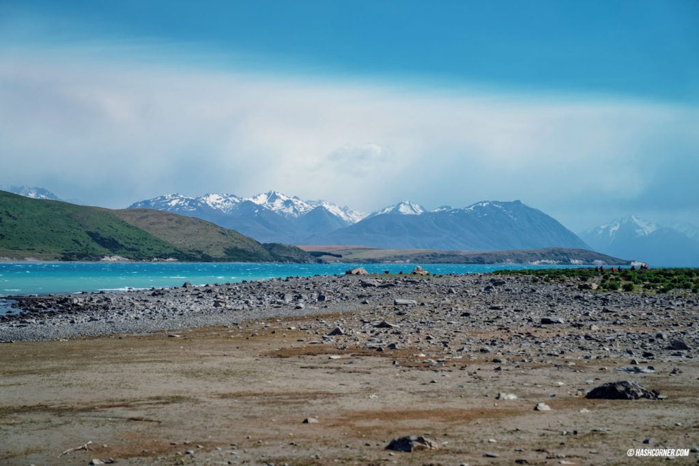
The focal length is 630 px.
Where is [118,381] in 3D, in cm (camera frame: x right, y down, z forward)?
(-661, 426, 1795)

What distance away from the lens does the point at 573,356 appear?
68.2ft

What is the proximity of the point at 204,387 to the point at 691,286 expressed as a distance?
140 feet

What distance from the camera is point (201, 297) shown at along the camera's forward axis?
51.7m

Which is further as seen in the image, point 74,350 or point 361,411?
point 74,350

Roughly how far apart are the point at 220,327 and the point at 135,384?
15000mm

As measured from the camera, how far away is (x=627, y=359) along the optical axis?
20.1 meters

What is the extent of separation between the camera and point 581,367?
18.9 m

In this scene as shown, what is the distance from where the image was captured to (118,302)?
159 feet

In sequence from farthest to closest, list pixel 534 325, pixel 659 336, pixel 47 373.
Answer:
pixel 534 325, pixel 659 336, pixel 47 373

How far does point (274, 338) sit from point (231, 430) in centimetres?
1439

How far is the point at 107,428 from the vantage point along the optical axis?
13.4 meters

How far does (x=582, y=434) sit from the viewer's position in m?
12.2

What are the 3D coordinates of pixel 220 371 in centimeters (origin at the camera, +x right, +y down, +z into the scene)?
(-398, 428, 1939)

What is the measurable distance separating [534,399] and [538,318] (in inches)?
653

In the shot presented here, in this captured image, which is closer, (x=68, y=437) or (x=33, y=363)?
(x=68, y=437)

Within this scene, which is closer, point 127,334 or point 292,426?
point 292,426

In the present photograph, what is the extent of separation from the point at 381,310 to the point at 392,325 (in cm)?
832

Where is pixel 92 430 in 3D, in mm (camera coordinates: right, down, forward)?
(-5438, 4189, 13273)

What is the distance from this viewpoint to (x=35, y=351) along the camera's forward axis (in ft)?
80.4

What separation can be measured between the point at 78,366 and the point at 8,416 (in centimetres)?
617

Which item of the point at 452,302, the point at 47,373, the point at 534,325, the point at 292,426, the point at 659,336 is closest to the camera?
the point at 292,426

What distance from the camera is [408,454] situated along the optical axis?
11.3m
